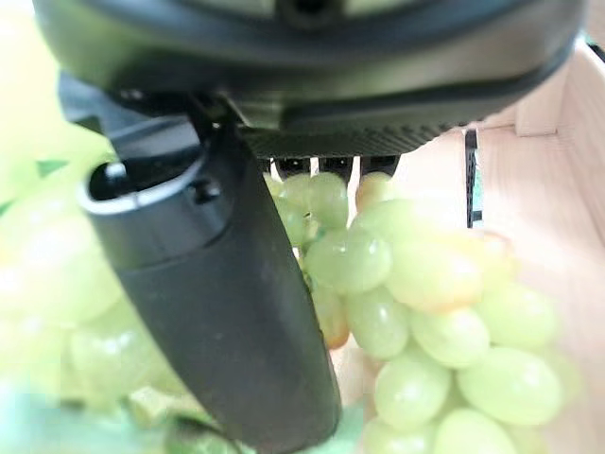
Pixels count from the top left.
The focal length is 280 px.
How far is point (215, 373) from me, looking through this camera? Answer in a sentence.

It's 0.066 metres away.

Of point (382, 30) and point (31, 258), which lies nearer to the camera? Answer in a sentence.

I'd say point (382, 30).

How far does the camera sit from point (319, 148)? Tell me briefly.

0.084 metres, roughly.

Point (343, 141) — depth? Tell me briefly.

Approximately 0.080 metres.

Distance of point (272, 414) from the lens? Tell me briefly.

0.075 metres or so.

